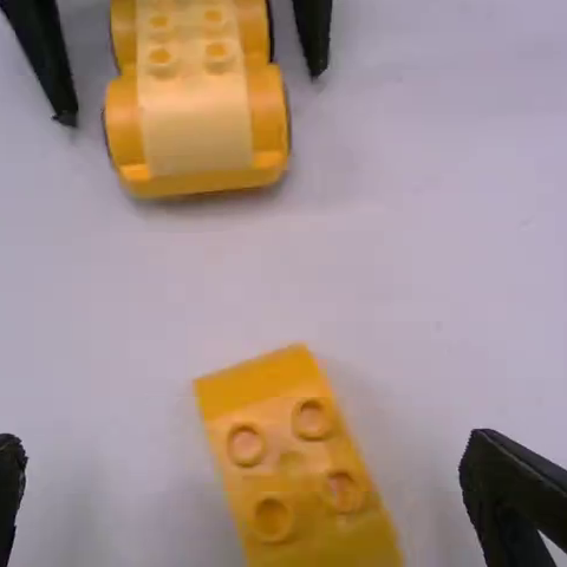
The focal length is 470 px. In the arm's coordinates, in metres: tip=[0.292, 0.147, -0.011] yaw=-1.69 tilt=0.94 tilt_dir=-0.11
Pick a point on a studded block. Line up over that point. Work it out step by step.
Studded block: at (295, 474)
Going straight down, the gripper lands at: (247, 464)
Offset right in the image ≈ 0.011 m
Offset up in the image ≈ -0.002 m
Image right, in the arm's axes = (cos(yaw), sin(yaw)) = (cos(-1.69), sin(-1.69)) = (-0.119, -0.993)
Image up, in the arm's axes = (-sin(yaw), cos(yaw)) = (0.993, -0.119)
Move = offset right × image right + offset up × image up = 0.011 × (-0.119, -0.993) + (-0.002) × (0.993, -0.119) = (-0.003, -0.011) m
New position = tip + move = (0.292, 0.147) + (-0.003, -0.011) = (0.289, 0.136) m
Distance to move = √((-0.003)² + (-0.011)²) = 0.011 m
Already lined up (within 0.02 m)? 0.011 < 0.02, so yes
